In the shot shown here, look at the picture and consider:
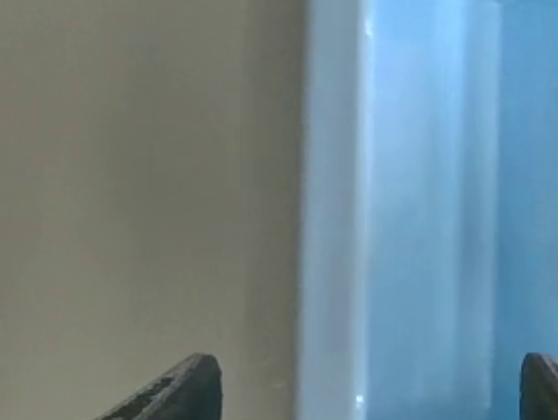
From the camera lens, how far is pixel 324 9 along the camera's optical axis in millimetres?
248

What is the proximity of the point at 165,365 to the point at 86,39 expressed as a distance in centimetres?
10.0

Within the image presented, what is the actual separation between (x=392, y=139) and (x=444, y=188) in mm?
25

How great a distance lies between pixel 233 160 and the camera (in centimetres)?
25.8

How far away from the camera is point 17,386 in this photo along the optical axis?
0.24 metres

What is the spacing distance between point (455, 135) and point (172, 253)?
0.342ft

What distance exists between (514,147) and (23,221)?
156 mm

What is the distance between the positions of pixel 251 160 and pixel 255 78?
2.6cm

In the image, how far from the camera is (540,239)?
0.24m

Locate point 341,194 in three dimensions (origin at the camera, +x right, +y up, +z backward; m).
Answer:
(0.017, 0.004, -0.219)

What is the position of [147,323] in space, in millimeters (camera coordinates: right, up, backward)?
(-39, -35, -250)

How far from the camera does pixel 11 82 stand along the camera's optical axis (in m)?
0.24

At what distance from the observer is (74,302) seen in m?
0.24

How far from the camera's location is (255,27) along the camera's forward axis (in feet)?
0.86

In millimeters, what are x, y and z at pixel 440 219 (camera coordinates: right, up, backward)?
(56, -3, -273)

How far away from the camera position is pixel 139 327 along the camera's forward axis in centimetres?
24.9

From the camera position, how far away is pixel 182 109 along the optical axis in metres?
0.26

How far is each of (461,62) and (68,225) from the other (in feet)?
0.46
